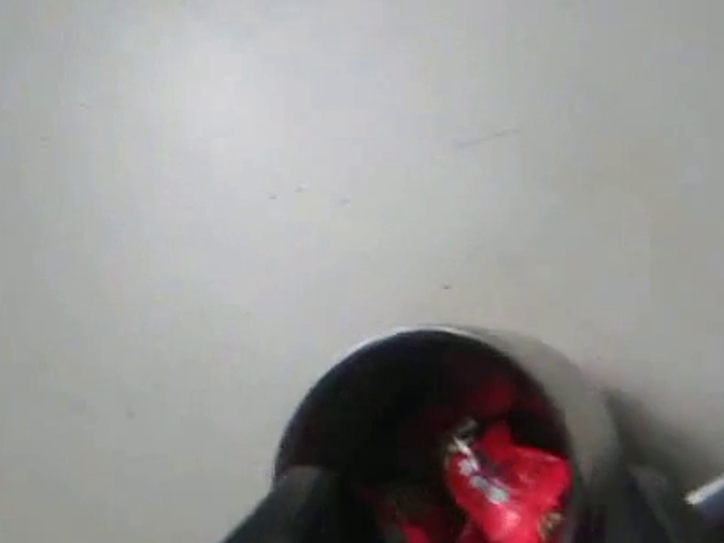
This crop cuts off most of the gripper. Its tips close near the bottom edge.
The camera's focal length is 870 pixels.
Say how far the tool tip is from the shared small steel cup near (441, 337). 6.5 cm.
